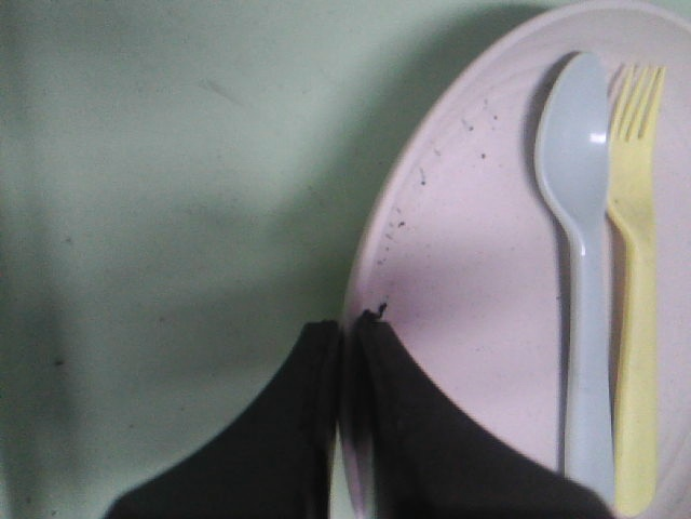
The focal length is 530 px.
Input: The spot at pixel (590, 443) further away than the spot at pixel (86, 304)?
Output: yes
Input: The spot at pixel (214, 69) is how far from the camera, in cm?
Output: 14.4
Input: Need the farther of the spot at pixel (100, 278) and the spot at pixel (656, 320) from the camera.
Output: spot at pixel (656, 320)
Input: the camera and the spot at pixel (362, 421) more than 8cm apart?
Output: yes
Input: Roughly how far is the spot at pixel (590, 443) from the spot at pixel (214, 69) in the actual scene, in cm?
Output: 17.8
